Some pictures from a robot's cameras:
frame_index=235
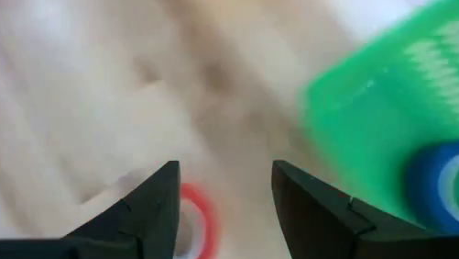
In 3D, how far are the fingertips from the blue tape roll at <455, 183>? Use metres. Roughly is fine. 0.18 m, roughly.
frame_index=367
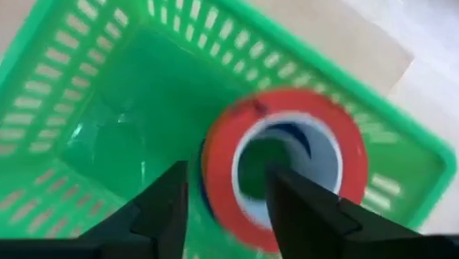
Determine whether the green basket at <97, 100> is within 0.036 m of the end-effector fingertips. No.
